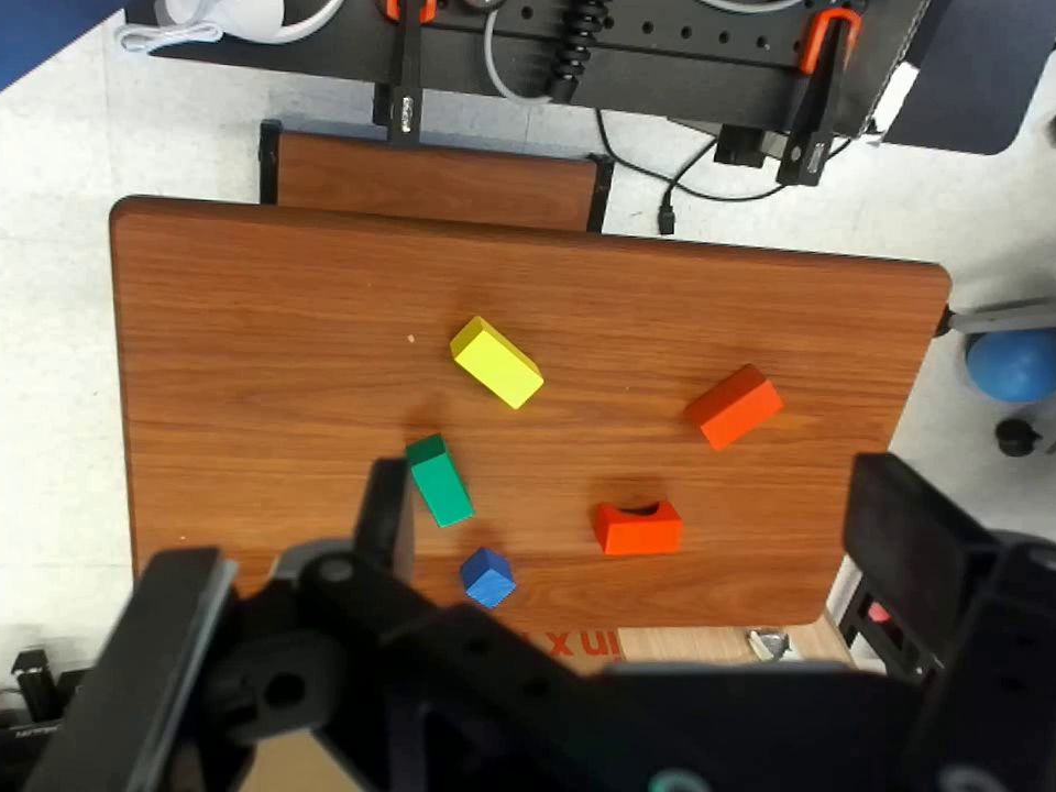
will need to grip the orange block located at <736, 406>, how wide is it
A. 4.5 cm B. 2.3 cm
A
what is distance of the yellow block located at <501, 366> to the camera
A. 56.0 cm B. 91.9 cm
A
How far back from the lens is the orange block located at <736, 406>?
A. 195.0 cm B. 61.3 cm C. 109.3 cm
B
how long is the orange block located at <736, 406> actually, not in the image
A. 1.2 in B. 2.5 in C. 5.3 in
B
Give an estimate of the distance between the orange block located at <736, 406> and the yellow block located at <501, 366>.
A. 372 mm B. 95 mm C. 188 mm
C
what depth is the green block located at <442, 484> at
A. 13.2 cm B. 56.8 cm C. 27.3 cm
B
